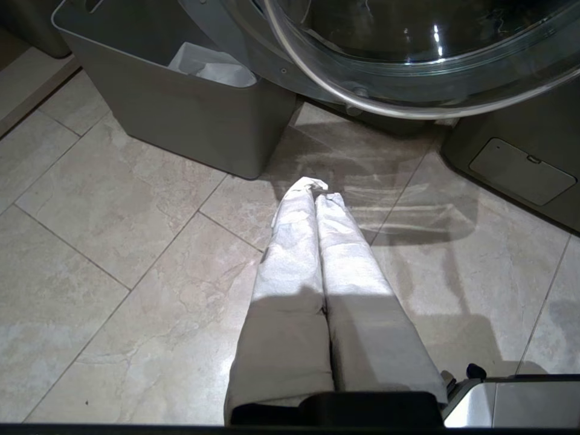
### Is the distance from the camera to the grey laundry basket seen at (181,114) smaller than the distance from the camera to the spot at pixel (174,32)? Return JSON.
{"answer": true}

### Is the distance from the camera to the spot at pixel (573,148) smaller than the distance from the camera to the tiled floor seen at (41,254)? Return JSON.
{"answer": true}

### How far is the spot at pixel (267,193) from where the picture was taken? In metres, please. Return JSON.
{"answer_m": 0.873}

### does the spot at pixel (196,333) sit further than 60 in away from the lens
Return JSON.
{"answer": false}

